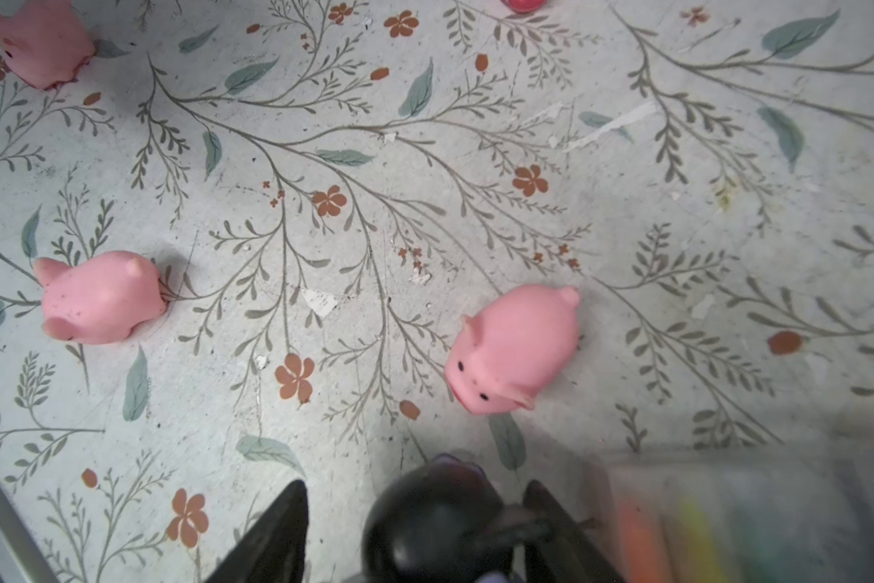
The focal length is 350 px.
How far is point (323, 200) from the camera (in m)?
0.158
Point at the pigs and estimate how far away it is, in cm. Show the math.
Position in the image: (513, 347)
Opposite edges: (451, 348), (576, 351)
Apparent size = sqrt((576 - 451)^2 + (351 - 348)^2) = 125 px
True size: about 3.9 cm
Depth = focal length * true size / apparent size = 350 * 3.9 / 125 = 10.9 cm
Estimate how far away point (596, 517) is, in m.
0.113
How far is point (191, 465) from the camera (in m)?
0.139
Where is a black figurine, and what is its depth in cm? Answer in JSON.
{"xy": [437, 536], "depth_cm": 7.5}
